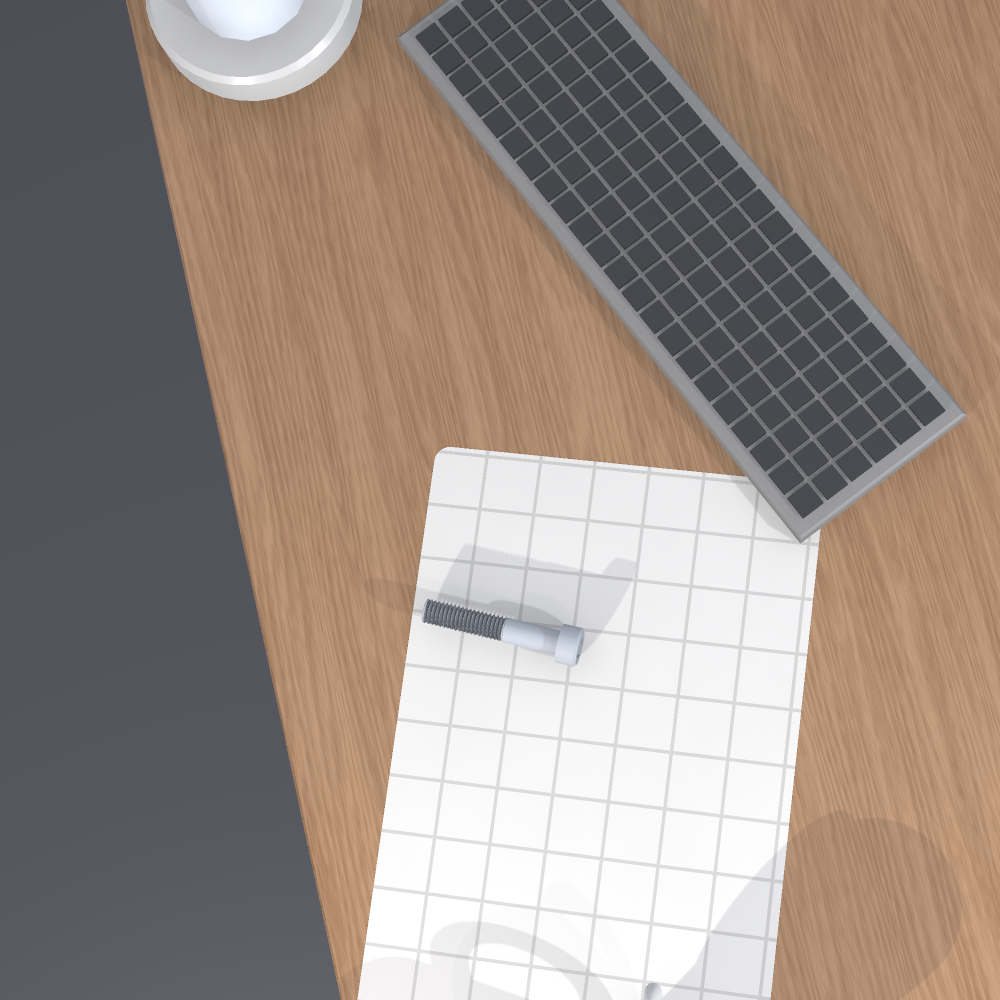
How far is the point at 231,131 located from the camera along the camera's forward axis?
1.481 m

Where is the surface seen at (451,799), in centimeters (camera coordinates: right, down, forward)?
(-3.0, 18.6, 136.4)

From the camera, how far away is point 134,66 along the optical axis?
226.4 centimetres

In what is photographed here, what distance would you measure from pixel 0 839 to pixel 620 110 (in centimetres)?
105.2

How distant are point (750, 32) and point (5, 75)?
1.084 m

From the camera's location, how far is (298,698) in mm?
1391

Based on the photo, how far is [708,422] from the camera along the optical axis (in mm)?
1381

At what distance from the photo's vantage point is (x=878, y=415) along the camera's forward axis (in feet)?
4.474

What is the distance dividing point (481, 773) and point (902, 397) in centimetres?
35.1

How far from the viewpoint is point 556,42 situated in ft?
4.741

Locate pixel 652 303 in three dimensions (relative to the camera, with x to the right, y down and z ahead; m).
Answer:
(0.097, -0.126, 1.401)

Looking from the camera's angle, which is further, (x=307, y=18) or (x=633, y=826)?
(x=307, y=18)

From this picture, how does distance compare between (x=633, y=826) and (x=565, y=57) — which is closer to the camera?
(x=633, y=826)

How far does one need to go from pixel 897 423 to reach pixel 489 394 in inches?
10.26

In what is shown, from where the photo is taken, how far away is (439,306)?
143.5cm

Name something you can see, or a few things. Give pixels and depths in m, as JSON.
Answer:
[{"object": "keyboard", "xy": [689, 247], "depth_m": 1.403}]

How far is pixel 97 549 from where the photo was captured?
7.079 ft
